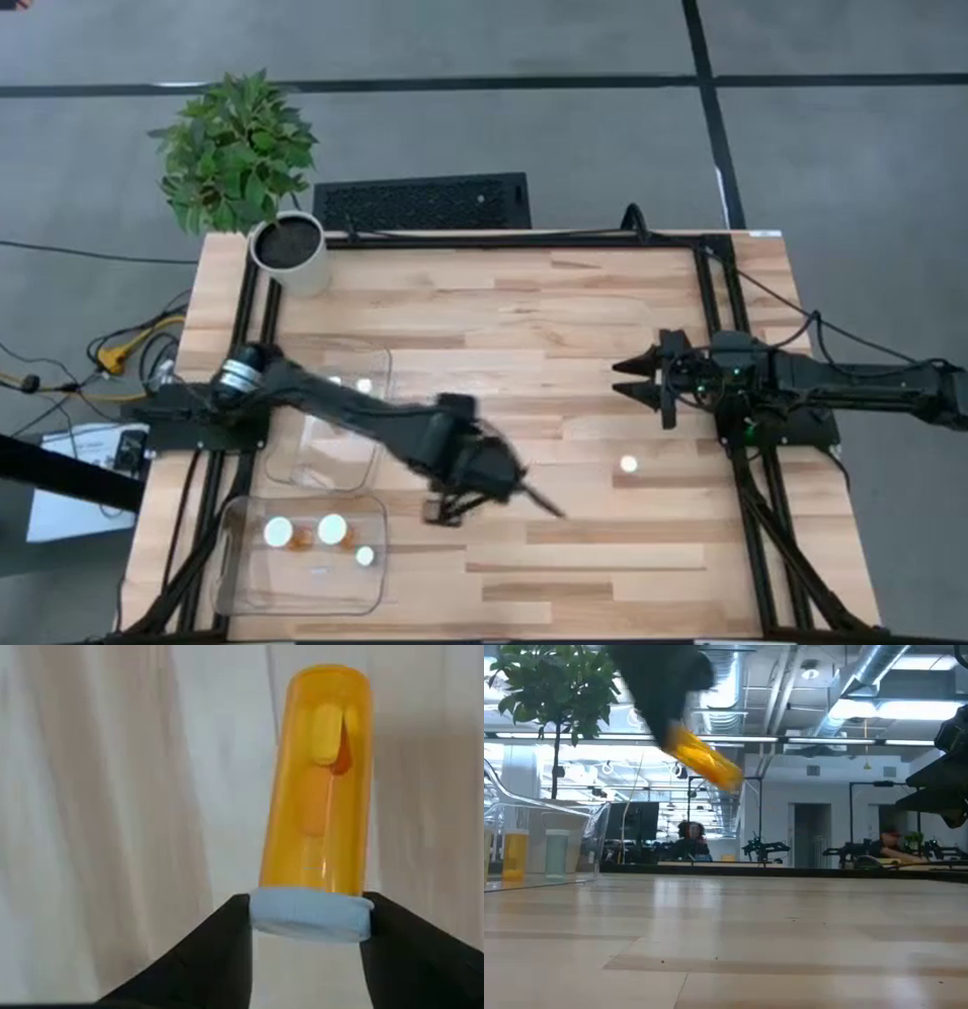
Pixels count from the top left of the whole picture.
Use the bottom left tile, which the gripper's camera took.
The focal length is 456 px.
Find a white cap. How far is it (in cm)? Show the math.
Position in the image: (310, 915)
Edges: (250, 906), (369, 923)
Size in the image = √((369 - 250)² + (923 - 906)²) = 120 px
Physical size ≈ 2.5 cm
Depth = focal length × physical size / size in the image = 456 × 2.5 / 120 = 9.5 cm
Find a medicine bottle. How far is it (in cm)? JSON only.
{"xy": [317, 782], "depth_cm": 9.8}
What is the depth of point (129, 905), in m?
0.243
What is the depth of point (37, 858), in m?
0.246
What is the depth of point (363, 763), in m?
0.102
